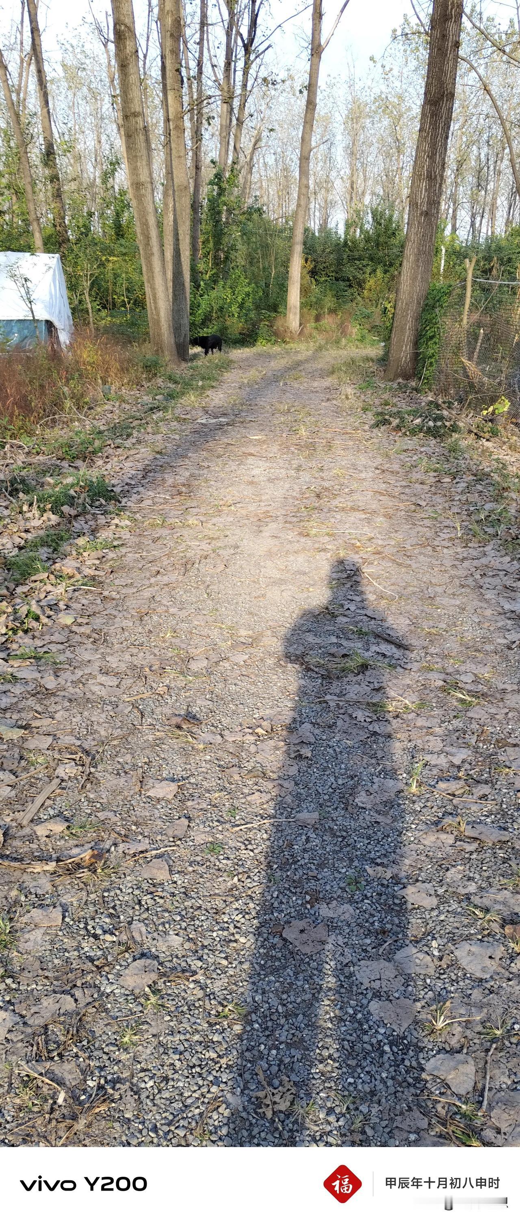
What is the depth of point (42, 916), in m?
2.148
